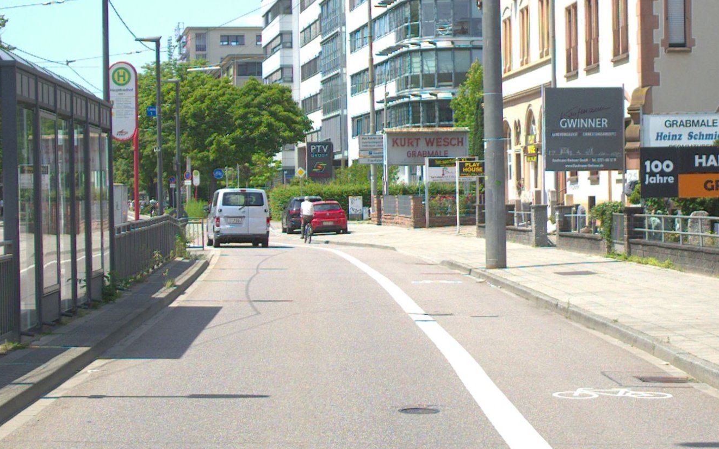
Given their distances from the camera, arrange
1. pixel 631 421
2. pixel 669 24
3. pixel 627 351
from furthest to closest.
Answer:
pixel 669 24
pixel 627 351
pixel 631 421

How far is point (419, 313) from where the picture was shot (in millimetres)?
23635

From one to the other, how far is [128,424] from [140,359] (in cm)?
463

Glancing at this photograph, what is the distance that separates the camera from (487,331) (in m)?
20.4

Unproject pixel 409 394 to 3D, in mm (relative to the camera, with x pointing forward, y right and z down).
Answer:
(14044, 378, 1276)

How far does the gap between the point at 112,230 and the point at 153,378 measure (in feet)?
26.5

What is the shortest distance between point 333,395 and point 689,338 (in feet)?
16.9

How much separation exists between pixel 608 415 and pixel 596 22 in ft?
150

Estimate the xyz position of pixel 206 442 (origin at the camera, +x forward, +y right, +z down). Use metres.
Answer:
(11.33, -0.93, 1.32)

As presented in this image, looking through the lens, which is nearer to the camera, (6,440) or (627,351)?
(6,440)

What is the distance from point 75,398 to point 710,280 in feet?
49.8

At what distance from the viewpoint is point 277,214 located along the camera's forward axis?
187ft

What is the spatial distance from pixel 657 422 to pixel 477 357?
488 centimetres

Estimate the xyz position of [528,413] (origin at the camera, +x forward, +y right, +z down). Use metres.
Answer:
(12.83, 1.16, 1.30)

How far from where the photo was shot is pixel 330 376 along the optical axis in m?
15.5

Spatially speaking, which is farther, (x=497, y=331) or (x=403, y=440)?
(x=497, y=331)

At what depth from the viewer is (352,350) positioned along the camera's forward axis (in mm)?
17776

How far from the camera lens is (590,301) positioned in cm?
2393

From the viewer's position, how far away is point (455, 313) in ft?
77.1

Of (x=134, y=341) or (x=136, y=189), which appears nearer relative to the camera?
(x=134, y=341)

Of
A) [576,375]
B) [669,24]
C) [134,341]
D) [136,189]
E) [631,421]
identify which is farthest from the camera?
[669,24]

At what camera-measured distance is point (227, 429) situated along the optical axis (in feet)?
39.7

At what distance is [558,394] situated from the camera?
46.4ft
